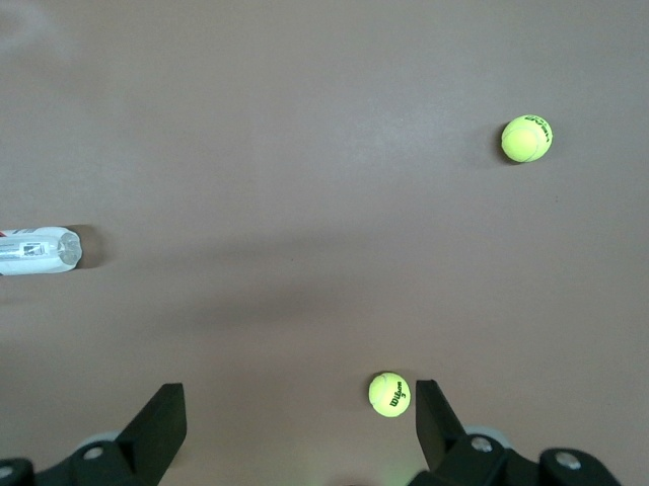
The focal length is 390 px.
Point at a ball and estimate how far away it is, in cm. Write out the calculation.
Pixel: (389, 395)
Endpoints: (389, 372), (389, 417)
Size in the image = 417 - 372 = 45 px
Actual size: about 7.0 cm
Depth = focal length * actual size / size in the image = 390 * 7.0 / 45 = 60.7 cm
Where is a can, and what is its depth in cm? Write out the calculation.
Pixel: (41, 252)
Endpoints: (39, 228), (42, 272)
Size in the image = sqrt((42 - 39)^2 + (272 - 228)^2) = 44 px
Actual size: about 7.2 cm
Depth = focal length * actual size / size in the image = 390 * 7.2 / 44 = 63.8 cm
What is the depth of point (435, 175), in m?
0.617
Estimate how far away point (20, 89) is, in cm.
61.9
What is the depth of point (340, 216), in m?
0.635
